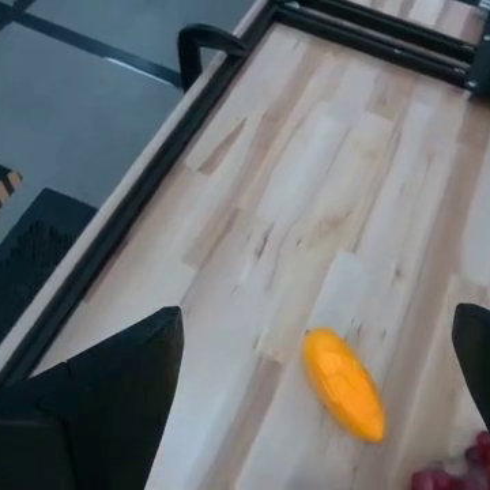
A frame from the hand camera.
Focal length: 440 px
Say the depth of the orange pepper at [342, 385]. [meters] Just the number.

0.40

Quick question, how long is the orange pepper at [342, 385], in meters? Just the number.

0.12

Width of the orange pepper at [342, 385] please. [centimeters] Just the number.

5

